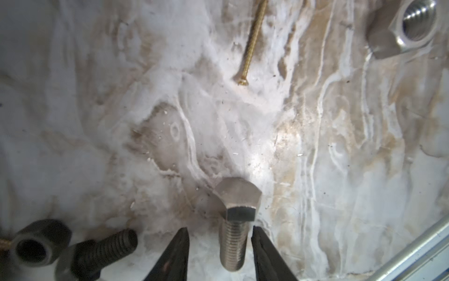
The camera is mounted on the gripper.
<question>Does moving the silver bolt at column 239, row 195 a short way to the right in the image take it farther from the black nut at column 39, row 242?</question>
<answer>Yes.</answer>
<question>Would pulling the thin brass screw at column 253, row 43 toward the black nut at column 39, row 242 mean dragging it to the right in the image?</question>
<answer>No.</answer>
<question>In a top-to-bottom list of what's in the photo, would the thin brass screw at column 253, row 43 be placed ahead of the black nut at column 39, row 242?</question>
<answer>Yes.</answer>
